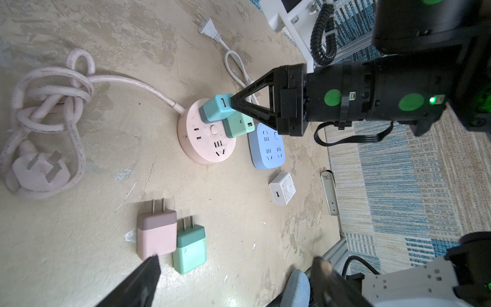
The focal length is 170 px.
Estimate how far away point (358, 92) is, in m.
0.159
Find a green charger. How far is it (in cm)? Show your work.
Location: (190, 254)
Endpoints: (176, 245), (205, 244)
Size in pixels = √((205 − 176)² + (245 − 244)²) = 29 px
Physical size ≈ 4.0 cm
Depth = focal length × physical size ÷ size in pixels = 170 × 4.0 ÷ 29 = 23.4 cm
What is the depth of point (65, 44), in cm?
19.3
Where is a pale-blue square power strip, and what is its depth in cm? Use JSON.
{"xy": [266, 145], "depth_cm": 37.6}
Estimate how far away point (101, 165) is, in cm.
19.7
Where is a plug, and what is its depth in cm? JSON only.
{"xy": [41, 173], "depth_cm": 14.6}
